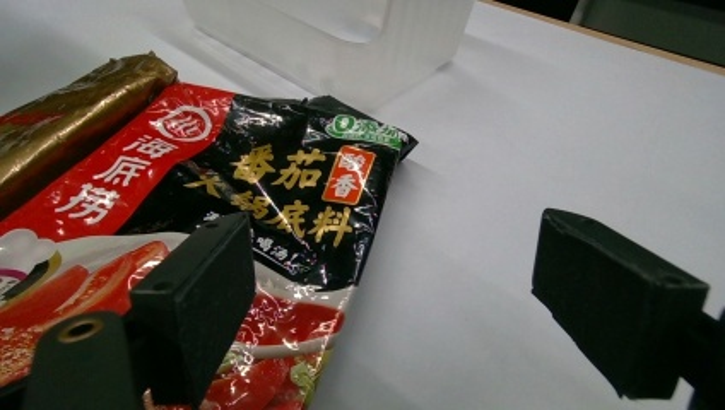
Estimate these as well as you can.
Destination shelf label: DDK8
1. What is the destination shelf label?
The destination shelf label is DDK8.
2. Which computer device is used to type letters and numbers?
A keyboard
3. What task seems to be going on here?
A gripper appears to be getting ready to pick up a packaged item from the table.
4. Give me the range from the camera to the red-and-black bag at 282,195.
17.1 cm.
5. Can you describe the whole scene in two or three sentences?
A shiny red and black food packet with Chinese writing lies on a white tabletop, next to a gold-colored wrapped item. A translucent white plastic container stands behind them. Two dark gripper fingers reach into the view from the lower part of the photo.
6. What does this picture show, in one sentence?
It shows a gripper's open black fingers over a white table holding shiny food packaging and a translucent plastic container.
